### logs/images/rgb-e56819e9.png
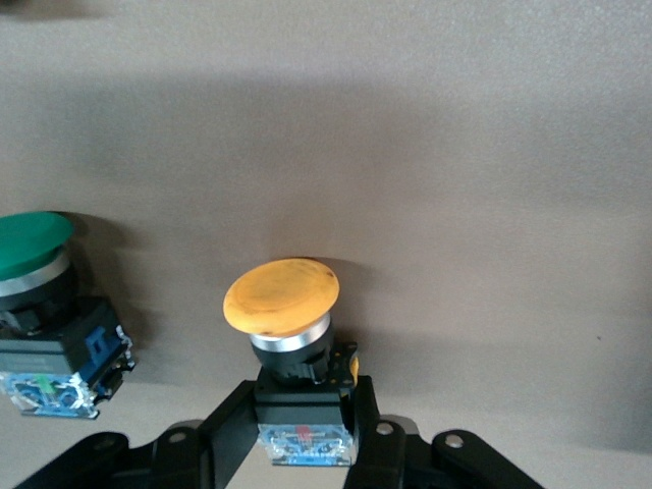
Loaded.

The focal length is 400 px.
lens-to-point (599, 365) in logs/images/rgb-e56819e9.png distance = 154 mm.
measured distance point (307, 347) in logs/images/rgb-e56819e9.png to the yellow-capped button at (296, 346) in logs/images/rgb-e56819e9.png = 4 mm.
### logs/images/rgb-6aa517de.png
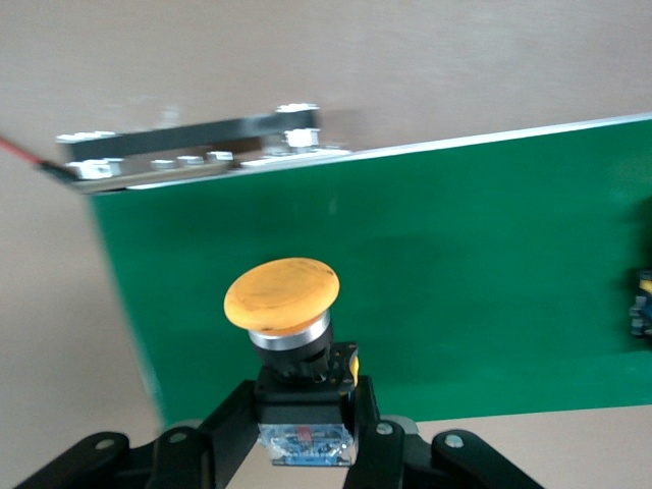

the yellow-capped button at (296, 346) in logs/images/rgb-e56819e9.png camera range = 128 mm.
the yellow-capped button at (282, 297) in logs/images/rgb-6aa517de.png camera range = 127 mm.
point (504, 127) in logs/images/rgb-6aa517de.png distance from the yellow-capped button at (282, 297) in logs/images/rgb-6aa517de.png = 188 mm.
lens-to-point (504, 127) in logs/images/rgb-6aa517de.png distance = 238 mm.
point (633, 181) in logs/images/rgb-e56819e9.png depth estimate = 123 mm.
